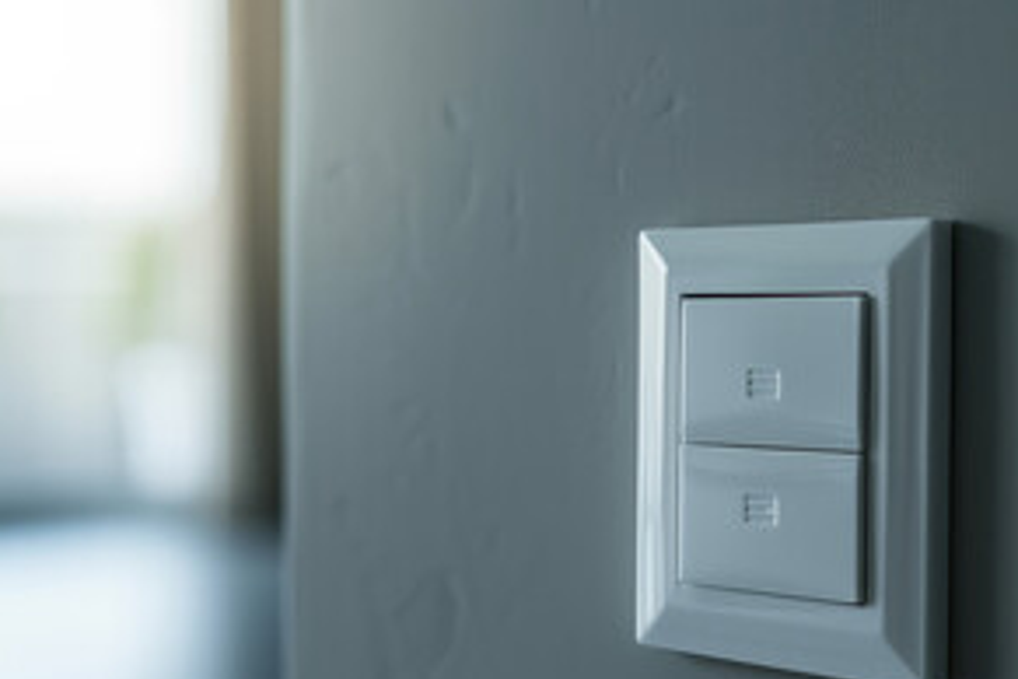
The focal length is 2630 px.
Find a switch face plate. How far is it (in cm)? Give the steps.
Pixel: (739, 428)
Endpoints: (788, 225), (806, 670)
Size in pixels = sqrt((806 - 788)**2 + (670 - 225)**2) = 445 px
True size ~ 11.3 cm
Depth = focal length * true size / size in pixels = 2630 * 11.3 / 445 = 66.8 cm
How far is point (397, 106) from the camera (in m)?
0.769
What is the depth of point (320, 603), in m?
0.797
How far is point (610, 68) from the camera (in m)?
0.718
